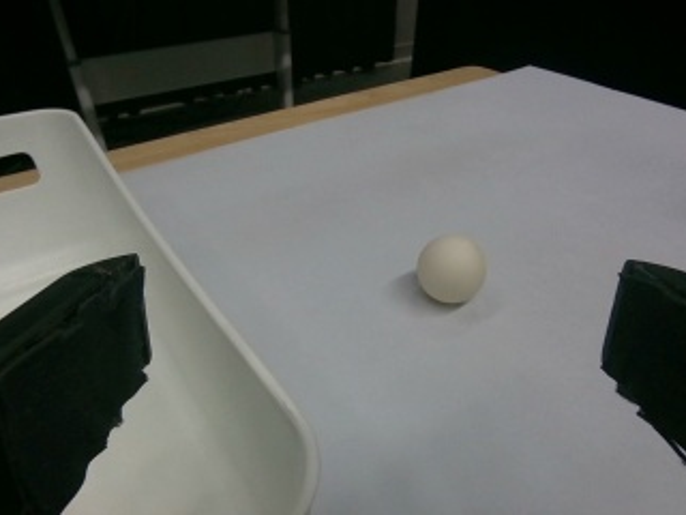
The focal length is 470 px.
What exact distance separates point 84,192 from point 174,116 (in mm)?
1813

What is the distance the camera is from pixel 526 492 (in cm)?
19.5

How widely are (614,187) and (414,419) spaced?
11.99 inches

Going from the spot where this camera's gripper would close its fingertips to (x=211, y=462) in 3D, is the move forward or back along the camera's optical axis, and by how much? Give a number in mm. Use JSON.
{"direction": "forward", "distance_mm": 86}

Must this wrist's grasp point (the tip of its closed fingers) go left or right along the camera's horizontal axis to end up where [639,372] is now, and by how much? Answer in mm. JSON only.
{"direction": "right", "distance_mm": 40}

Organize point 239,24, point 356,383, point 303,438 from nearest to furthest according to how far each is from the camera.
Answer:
point 303,438 → point 356,383 → point 239,24

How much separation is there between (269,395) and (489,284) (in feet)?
0.695

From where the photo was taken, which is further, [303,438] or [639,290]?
[303,438]

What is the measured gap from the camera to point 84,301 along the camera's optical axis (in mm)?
71

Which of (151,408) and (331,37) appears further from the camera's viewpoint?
(331,37)

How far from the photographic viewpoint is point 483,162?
17.13 inches

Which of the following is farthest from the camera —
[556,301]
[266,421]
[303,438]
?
[556,301]

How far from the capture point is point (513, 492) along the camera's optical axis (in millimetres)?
195

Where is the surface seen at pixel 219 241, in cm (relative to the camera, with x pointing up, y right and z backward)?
(1.1, -8.7, -32.8)

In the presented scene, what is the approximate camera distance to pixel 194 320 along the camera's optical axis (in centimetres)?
16.0

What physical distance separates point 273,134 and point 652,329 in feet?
1.437

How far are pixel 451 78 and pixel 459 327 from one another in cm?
51.2

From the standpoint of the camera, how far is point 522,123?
0.512 meters

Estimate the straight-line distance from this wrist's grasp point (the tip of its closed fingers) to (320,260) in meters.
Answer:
0.201

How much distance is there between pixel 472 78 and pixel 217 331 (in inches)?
25.42

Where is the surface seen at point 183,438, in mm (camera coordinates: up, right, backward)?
(-82, -72, -208)

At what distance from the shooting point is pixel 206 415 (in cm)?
21.3

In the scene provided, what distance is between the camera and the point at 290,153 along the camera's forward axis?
438mm

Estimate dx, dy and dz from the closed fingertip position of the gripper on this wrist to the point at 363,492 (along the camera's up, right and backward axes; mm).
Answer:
(-90, 1, -79)

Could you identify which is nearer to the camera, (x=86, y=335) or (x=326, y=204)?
(x=86, y=335)

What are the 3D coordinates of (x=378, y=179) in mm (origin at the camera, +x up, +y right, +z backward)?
(68, 30, -405)

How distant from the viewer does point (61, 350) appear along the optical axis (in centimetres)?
6.3
